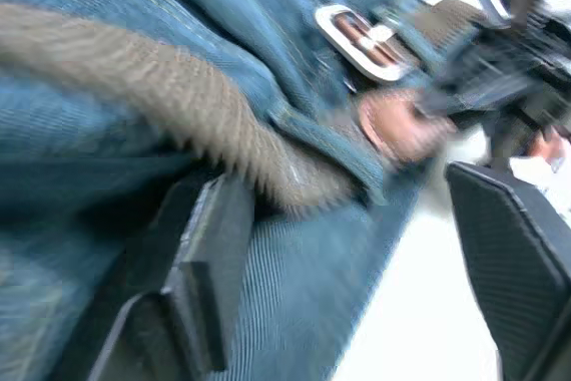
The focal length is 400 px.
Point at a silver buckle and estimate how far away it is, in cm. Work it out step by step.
Location: (362, 42)
Endpoints: (328, 5), (403, 76)
Apparent span = sqrt((403 - 328)^2 + (76 - 5)^2) = 103 px
True span ≈ 5.3 cm
Depth = focal length * true span / apparent span = 400 * 5.3 / 103 = 20.6 cm
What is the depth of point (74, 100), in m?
0.062
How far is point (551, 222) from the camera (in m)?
0.067
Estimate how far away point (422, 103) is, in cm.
17.5
